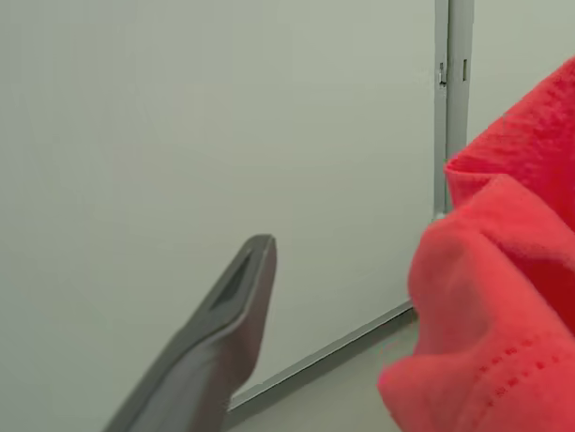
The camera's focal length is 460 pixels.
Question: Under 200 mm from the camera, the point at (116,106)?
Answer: nope

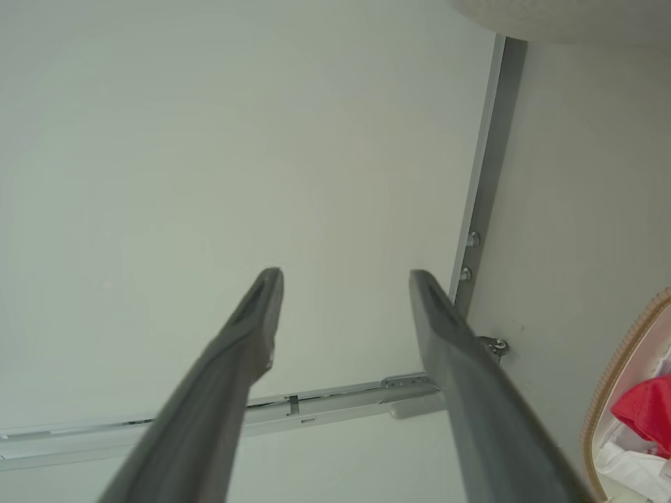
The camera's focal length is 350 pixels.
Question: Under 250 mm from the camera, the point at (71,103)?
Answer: nope

